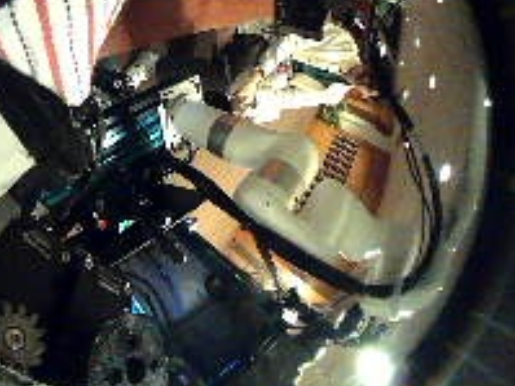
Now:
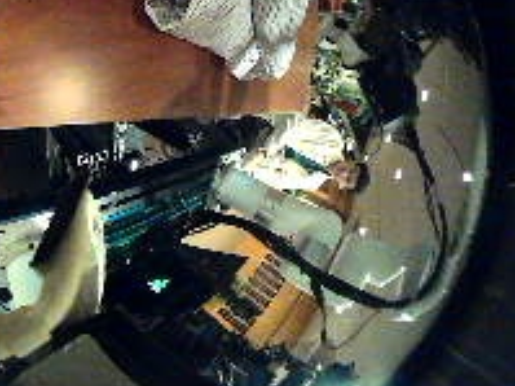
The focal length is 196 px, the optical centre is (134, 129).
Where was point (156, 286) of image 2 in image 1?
[123, 226]
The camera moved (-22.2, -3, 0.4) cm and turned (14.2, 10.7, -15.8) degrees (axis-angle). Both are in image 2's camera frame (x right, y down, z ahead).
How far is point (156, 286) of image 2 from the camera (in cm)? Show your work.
Same point in image 1: (123, 226)
Lens distortion: too large to triangulate
Depth ≈ 33.6 cm
